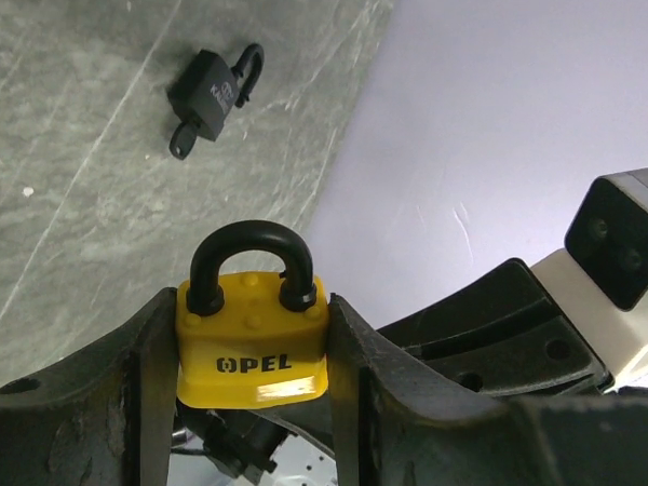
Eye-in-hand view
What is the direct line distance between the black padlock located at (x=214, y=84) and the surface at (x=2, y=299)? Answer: 211 mm
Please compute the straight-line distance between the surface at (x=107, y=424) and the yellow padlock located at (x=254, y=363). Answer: 59 mm
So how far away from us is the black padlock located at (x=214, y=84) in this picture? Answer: 345 mm
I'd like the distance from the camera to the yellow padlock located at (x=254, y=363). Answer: 127 mm
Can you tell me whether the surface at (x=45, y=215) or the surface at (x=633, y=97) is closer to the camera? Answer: the surface at (x=45, y=215)
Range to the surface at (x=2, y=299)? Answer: 286 mm
